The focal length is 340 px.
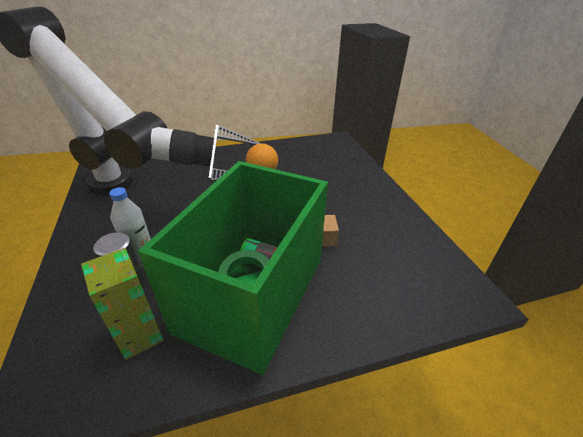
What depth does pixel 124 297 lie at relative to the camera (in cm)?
52.9

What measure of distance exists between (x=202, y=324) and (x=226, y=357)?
0.284 ft

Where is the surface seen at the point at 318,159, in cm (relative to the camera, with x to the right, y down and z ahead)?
(9.3, -20.7, 118.3)

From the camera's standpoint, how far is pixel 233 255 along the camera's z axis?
719 millimetres

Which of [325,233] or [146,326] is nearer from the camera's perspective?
[146,326]

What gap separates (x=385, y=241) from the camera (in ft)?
2.813

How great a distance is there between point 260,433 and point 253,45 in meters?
2.551

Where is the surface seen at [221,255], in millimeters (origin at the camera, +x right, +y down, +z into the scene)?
(-152, 80, 734)

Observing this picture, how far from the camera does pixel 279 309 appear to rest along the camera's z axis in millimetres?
573

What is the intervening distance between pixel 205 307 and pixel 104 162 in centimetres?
64.8

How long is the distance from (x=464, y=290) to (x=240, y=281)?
529 millimetres

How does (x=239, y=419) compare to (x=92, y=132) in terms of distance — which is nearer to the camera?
(x=92, y=132)

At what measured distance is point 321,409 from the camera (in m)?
1.298

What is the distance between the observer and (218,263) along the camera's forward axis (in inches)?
28.91

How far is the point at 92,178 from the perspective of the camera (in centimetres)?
100.4

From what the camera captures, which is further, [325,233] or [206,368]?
[325,233]

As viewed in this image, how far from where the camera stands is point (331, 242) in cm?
83.2
